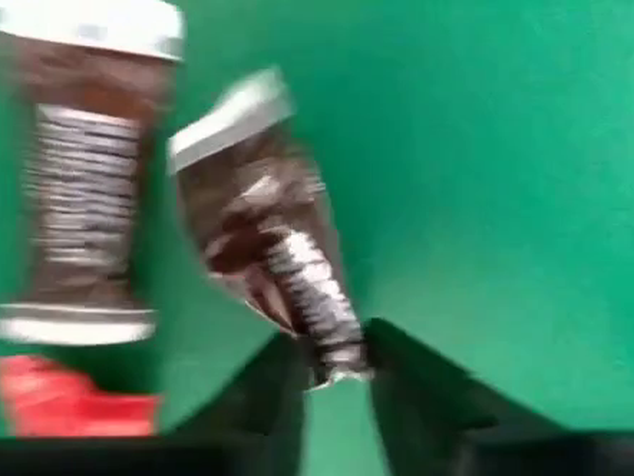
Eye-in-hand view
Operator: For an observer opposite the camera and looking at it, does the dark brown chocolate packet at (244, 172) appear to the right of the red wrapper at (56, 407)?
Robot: No.
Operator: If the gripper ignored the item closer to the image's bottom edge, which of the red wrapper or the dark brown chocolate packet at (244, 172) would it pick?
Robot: The dark brown chocolate packet.
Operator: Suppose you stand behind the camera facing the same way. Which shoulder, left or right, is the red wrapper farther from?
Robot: Right.
